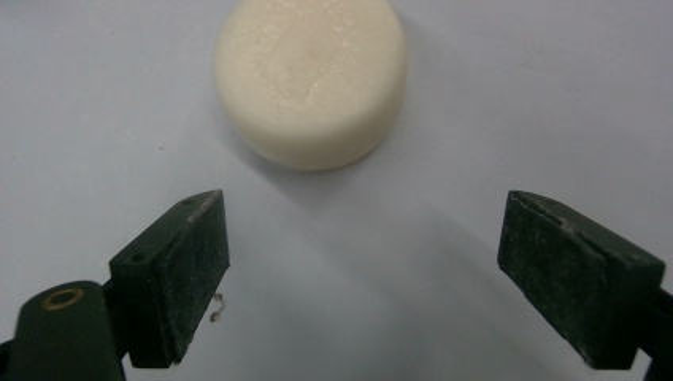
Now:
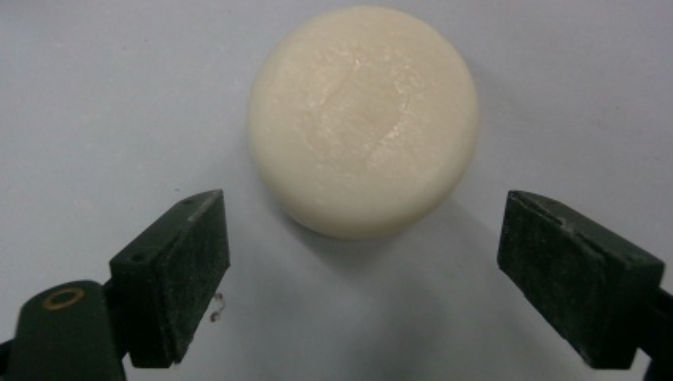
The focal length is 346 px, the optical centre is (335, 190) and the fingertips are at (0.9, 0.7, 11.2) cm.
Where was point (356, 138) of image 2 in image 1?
[301, 70]
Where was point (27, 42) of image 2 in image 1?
[28, 34]
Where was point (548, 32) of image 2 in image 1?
out of view
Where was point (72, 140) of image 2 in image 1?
[68, 113]
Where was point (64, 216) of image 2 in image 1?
[63, 178]
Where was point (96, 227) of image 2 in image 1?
[91, 186]
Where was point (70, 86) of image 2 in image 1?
[66, 68]
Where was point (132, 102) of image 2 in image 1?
[120, 77]
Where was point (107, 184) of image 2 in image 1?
[100, 149]
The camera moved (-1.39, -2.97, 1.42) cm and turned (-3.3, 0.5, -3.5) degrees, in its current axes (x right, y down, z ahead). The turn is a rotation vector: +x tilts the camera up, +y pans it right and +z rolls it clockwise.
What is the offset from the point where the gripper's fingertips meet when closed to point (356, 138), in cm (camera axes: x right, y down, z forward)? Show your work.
Same point in image 1: (301, 70)
Lens distortion: small
Without the rotation = (301, 70) rotated by (3.3, -0.5, 3.5) degrees = (305, 45)
Shift in y = 45 - 138 = -93 px
Pixels from centre = 45 - 190 = -145 px
Depth = (focal length * move down - pixels from centre * move ahead) / shift = (346 * (-2.97) - (-145) * 1.42) / (-93) = (-1027.62 - (-205.9)) / (-93) = -821.72 / (-93) = 8.8 cm
Right of the camera = (x - centre x) * depth / focal length = (356 - 335) * 8.8 / 346 = 0.5 cm
Down from the camera = (y - centre y) * depth / focal length = (138 - 190) * 8.8 / 346 = -1.3 cm
Offset = (right, down, depth) - fingertips = (0.5, -1.3, 8.8) - (0.9, 0.7, 11.2) = (-0.4, -2.0, -2.4) cm
Between the fingers? no
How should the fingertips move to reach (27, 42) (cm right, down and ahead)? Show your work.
Same point in image 1: (28, 34)
Lens distortion: small
Without the rotation = (28, 34) rotated by (3.3, -0.5, 3.5) degrees = (24, -12)
Shift in y = -12 - 42 = -54 px
Pixels from centre = -12 - 190 = -202 px
Depth = (focal length * move down - pixels from centre * move ahead) / shift = (346 * (-2.97) - (-202) * 1.42) / (-54) = (-1027.62 - (-286.84)) / (-54) = -740.78 / (-54) = 13.7 cm
Right of the camera = (x - centre x) * depth / focal length = (27 - 335) * 13.7 / 346 = -12.2 cm
Down from the camera = (y - centre y) * depth / focal length = (42 - 190) * 13.7 / 346 = -5.9 cm
Offset = (right, down, depth) - fingertips = (-12.2, -5.9, 13.7) - (0.9, 0.7, 11.2) = (-13.1, -6.6, 2.5) cm
Between the fingers? no
